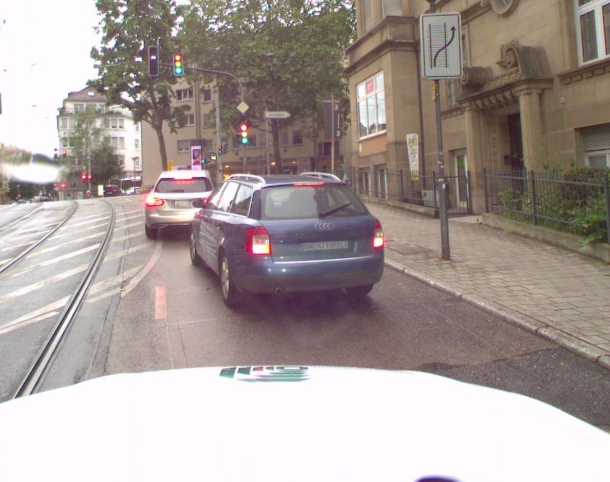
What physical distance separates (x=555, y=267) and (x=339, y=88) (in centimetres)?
3690

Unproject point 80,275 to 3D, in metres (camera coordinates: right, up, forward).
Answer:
(-3.21, -0.47, 7.64)

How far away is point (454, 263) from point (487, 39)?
8.79 m

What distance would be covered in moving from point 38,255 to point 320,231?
6.47 m

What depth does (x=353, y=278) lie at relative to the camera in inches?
223

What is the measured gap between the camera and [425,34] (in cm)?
823

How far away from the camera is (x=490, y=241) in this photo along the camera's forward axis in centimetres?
987

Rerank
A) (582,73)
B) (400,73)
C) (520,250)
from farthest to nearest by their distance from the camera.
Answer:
1. (400,73)
2. (582,73)
3. (520,250)

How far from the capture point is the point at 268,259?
549 centimetres

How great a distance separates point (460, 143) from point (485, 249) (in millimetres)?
7583

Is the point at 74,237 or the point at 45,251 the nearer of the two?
the point at 45,251

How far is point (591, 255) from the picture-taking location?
330 inches

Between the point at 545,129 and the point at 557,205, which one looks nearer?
the point at 557,205

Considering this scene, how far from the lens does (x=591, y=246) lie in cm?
841

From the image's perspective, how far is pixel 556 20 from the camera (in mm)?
11948

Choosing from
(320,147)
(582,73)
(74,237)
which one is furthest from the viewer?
(320,147)

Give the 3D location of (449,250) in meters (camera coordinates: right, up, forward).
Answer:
(2.28, -0.10, 9.11)

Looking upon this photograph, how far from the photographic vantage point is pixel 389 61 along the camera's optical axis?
58.3 feet

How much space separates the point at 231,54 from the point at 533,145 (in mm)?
38610

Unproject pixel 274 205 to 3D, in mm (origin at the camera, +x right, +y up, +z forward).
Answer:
(-356, 394, 5932)

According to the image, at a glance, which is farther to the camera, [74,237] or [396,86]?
[396,86]

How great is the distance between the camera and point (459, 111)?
15.9 m

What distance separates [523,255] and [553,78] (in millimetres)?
5695
